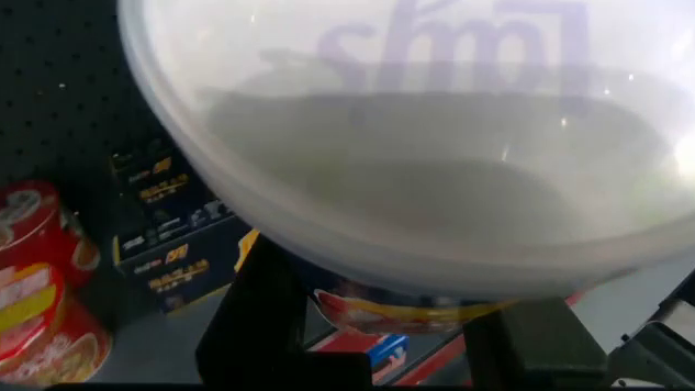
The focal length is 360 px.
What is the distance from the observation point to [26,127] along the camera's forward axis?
36.2cm

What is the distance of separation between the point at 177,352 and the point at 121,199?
0.723 feet

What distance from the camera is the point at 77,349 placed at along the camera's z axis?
12.40 inches

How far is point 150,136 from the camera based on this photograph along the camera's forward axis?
440 mm

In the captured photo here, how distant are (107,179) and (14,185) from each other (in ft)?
0.277

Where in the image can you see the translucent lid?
(414,141)

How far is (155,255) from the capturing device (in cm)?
32.3

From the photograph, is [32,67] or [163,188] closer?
[32,67]

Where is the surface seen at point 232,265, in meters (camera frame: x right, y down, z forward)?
(-0.124, 0.075, 0.384)

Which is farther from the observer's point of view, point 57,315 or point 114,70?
point 114,70

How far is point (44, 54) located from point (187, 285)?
255 mm

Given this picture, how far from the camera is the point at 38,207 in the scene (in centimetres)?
36.3

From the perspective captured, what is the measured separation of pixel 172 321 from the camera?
0.381 m

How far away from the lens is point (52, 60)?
341 mm

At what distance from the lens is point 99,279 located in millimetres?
416

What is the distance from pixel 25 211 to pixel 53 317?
14.3 cm

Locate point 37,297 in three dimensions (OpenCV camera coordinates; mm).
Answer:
(-254, 83, 291)
